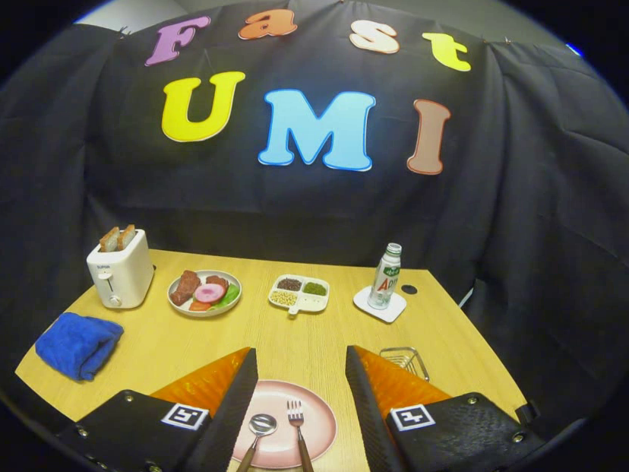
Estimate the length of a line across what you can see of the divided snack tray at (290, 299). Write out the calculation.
Real size ≈ 15.4 cm
Edge pixels: (269, 290), (328, 301)
Size in pixels = √((328 - 269)² + (301 - 290)²) = 60 px
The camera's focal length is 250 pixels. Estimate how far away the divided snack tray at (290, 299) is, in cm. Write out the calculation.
Distance from the camera = focal length × real size / size in pixels = 250 × 15.4 / 60 = 64.2 cm
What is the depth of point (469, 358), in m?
0.457
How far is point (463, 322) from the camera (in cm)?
60.3
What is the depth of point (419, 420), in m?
0.059
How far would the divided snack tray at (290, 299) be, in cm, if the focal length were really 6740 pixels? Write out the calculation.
Distance from the camera = focal length × real size / size in pixels = 6740 × 15.4 / 60 = 1729.9 cm
